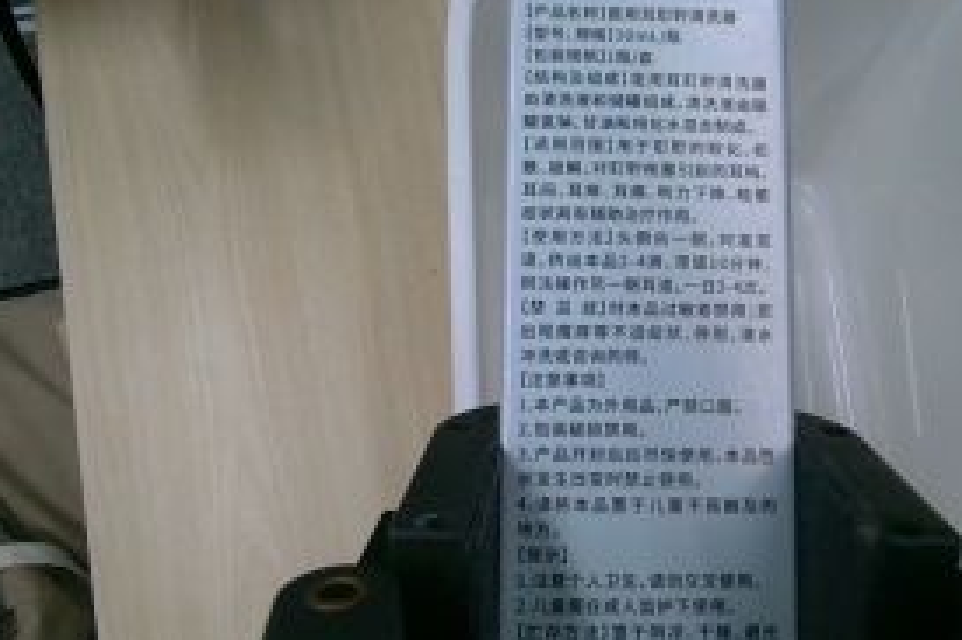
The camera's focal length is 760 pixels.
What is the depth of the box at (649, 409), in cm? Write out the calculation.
Real size ≈ 3.4 cm
Edges: (498, 409), (788, 409)
Size in the image = 788 − 498 = 290 px
Distance from the camera = focal length × real size ÷ size in the image = 760 × 3.4 ÷ 290 = 8.9 cm
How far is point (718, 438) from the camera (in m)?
0.09
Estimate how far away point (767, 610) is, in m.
0.09
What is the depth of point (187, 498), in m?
0.33
